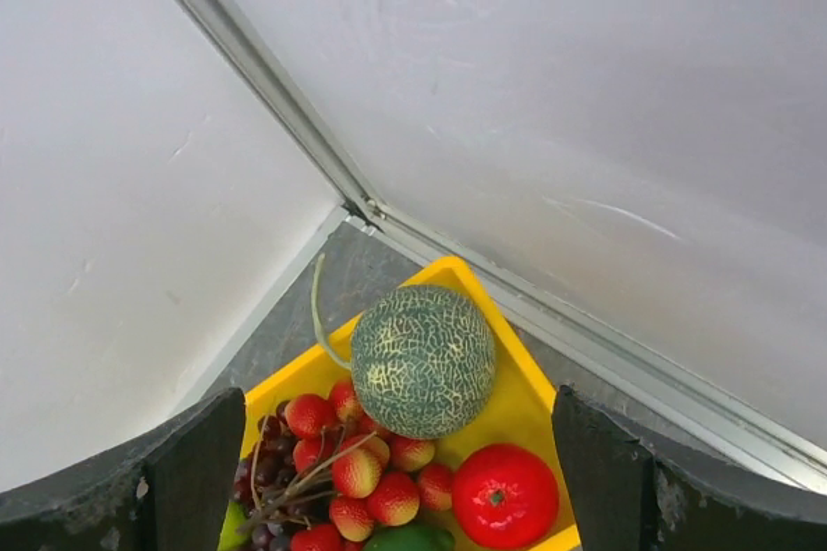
With respect to the yellow tray at pixel <516, 412>, what is the relative position of the melon at pixel <424, 352> along the camera's left/right, up/down and forward/back axes? In millimetres, please.
Answer:
left 79, up 52, back 75
Camera directions only: what left/right, up/down and forward/back move takes the yellow tray at pixel <516, 412> to the red fruit at pixel <505, 491>? In millimetres, please.
Answer:
left 25, down 42, back 84
